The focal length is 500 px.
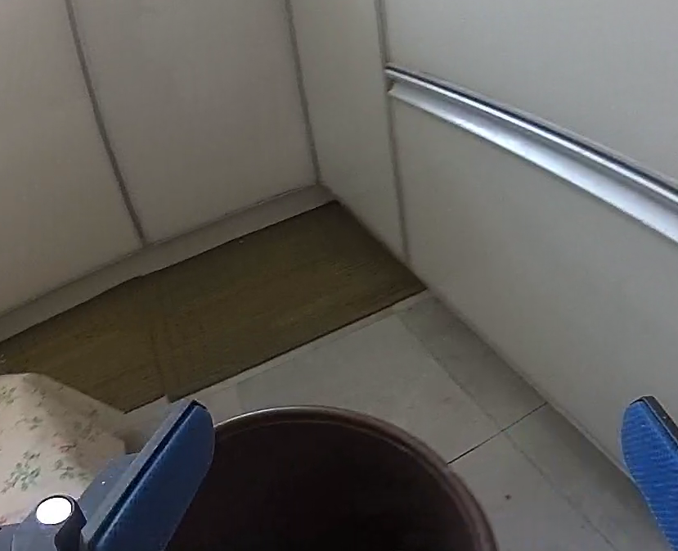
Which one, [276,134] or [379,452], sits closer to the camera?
[379,452]

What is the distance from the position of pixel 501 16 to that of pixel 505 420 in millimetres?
508

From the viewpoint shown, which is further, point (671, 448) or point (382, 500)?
point (382, 500)

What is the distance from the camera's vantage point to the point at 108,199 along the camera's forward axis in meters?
0.929

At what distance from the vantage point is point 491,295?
1.946ft

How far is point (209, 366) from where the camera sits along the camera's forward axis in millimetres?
834

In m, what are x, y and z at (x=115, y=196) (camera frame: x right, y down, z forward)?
(-0.452, -0.152, 0.935)

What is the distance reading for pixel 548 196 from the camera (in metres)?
0.423

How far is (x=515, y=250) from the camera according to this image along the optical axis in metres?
0.504

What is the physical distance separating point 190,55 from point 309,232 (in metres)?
0.457

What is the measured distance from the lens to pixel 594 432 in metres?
0.484

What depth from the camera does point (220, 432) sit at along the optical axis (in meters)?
0.360

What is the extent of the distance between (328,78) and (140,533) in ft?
2.762

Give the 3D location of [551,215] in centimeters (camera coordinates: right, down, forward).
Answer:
(19.3, -5.5, 43.0)

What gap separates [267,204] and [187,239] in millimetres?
191

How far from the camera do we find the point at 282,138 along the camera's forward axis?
1022 mm

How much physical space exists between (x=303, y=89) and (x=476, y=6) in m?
0.619

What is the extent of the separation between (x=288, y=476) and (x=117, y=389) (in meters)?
0.558

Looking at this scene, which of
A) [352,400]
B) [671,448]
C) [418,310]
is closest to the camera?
[671,448]

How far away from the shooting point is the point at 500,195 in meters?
0.493

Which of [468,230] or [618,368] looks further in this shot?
[468,230]

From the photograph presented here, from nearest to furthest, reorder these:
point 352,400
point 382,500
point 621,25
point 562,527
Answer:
point 621,25 < point 382,500 < point 562,527 < point 352,400

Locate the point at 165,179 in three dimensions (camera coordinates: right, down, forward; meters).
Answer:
(-0.352, -0.187, 0.962)
